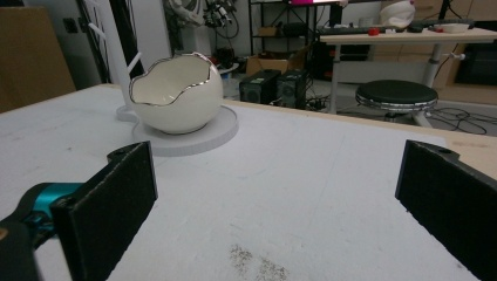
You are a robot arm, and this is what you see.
For my lab report, what is the width of the bowl located at (170, 81)? Round it. Write numbers in words.
Answer: thirteen centimetres
Give me the range from the camera to the bowl located at (170, 81). Round it. Write numbers in words.
Answer: forty-two centimetres
